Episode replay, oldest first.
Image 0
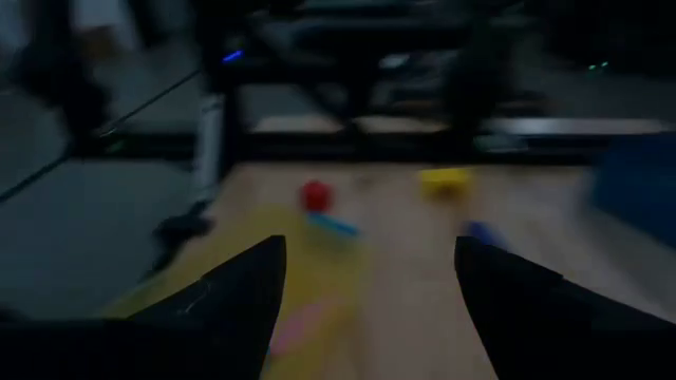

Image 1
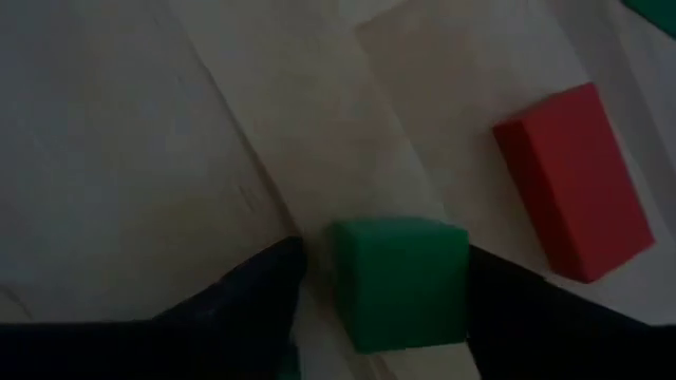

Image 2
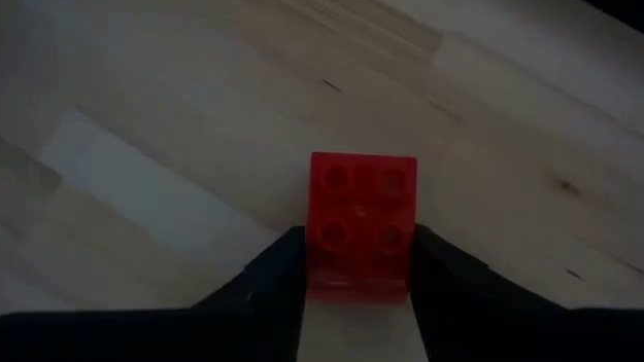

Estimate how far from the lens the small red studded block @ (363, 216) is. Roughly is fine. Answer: approx. 91 millimetres
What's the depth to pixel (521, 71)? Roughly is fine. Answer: approx. 115 millimetres
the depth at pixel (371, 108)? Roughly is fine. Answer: approx. 116 millimetres
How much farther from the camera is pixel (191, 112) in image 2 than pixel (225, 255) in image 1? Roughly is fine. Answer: 20 millimetres
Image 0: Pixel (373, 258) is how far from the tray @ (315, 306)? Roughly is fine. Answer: approx. 90 millimetres
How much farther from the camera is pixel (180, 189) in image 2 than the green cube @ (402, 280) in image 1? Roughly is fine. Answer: 40 millimetres
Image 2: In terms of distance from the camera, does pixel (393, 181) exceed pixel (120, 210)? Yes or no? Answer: no
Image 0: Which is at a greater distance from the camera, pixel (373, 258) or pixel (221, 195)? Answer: pixel (221, 195)
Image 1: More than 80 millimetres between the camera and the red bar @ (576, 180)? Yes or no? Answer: yes
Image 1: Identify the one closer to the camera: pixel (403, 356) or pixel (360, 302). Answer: pixel (360, 302)
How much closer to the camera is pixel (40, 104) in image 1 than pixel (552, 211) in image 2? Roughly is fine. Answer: 24 millimetres
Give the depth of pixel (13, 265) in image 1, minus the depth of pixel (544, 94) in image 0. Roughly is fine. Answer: -3085 millimetres
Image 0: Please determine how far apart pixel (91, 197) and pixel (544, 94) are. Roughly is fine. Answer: approx. 3648 millimetres
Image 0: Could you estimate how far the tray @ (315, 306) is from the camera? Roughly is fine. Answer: approx. 305 millimetres
